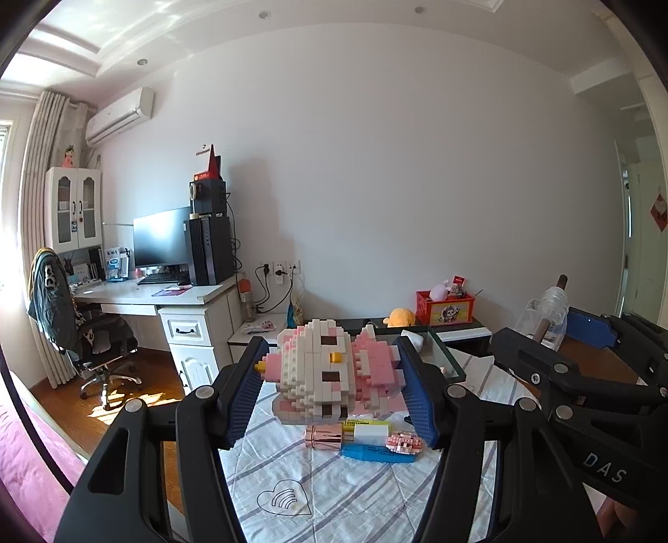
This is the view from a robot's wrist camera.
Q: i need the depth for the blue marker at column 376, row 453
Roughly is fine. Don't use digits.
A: twenty-eight centimetres
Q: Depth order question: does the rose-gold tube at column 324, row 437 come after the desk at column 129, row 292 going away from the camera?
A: no
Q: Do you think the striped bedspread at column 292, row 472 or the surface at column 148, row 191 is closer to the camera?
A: the striped bedspread at column 292, row 472
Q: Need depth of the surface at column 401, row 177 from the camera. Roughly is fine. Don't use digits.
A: one hundred forty-five centimetres
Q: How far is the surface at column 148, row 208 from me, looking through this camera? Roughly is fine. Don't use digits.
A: one hundred fifty-five centimetres
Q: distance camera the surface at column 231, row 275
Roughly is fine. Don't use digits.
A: one hundred forty-seven centimetres
